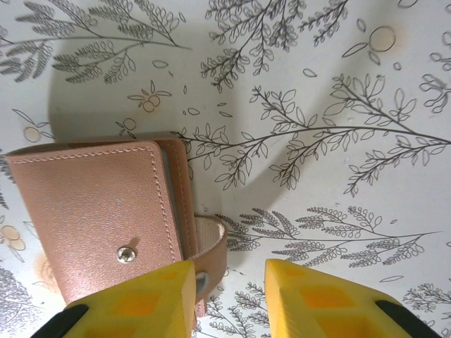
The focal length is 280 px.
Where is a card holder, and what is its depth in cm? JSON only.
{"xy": [110, 207], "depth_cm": 11.9}
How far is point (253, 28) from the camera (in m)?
0.105
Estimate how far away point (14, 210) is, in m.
0.153
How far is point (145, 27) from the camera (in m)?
0.110
